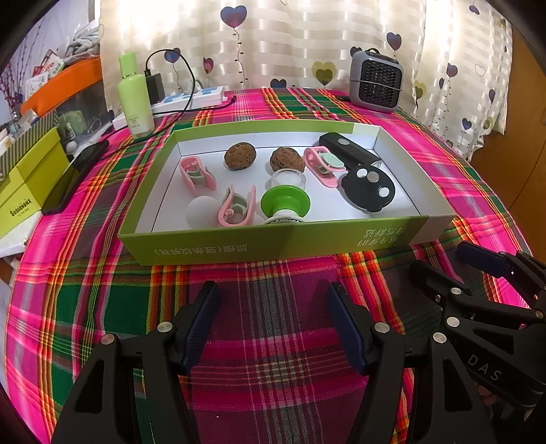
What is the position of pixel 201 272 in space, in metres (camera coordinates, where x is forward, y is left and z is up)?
(0.130, 0.047, -0.026)

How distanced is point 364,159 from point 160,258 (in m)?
0.19

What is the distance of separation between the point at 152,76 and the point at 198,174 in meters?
0.33

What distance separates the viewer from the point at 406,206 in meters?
0.17

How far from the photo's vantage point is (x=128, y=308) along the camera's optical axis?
4.37 inches

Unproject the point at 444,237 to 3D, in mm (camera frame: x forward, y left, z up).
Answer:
(147, -158, -5)

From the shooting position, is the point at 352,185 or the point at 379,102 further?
the point at 379,102

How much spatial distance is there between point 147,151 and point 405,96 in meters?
0.70

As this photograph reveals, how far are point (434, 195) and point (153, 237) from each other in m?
0.21

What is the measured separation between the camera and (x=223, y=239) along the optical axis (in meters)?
0.11

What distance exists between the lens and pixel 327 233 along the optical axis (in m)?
0.12

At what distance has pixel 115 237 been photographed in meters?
0.15

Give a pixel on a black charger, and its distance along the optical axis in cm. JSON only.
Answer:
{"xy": [155, 87], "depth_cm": 30.2}

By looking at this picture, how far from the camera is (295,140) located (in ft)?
0.71

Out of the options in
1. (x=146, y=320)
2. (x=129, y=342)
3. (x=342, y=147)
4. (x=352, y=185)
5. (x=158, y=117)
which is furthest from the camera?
(x=158, y=117)

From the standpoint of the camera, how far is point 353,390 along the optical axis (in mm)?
84

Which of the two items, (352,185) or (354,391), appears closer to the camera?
(354,391)

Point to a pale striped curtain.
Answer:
(290,41)

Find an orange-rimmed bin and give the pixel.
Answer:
(61, 85)

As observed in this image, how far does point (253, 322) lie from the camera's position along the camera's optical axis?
0.366ft
